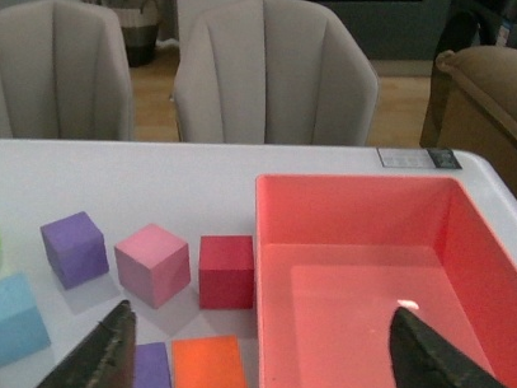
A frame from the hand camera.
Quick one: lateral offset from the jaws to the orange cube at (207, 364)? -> 2.0 centimetres left
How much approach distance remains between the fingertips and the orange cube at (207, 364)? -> about 23.8 centimetres
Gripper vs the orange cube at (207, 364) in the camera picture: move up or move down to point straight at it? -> down
